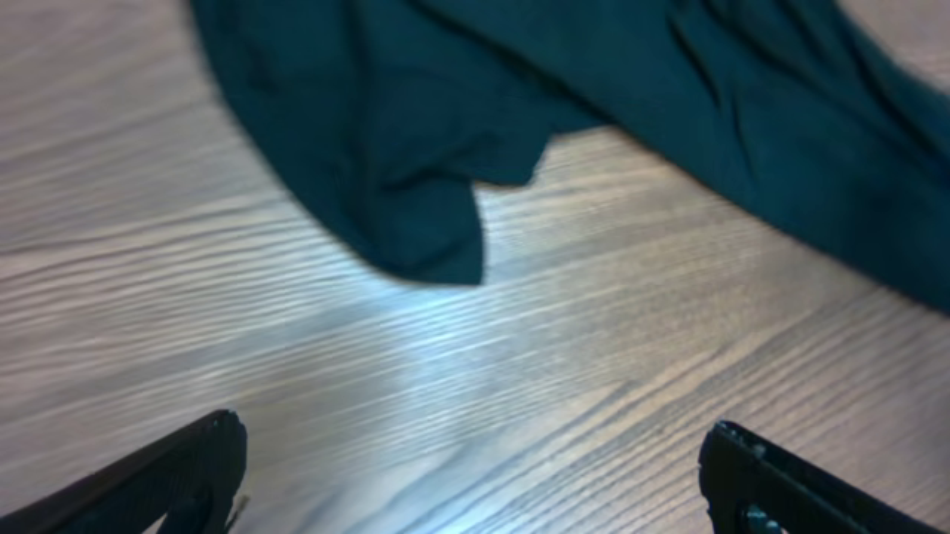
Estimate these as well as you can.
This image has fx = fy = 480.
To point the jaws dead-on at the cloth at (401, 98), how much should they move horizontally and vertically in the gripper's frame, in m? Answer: left by 0.040 m, up by 0.040 m
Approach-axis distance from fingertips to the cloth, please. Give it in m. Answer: ~0.202 m
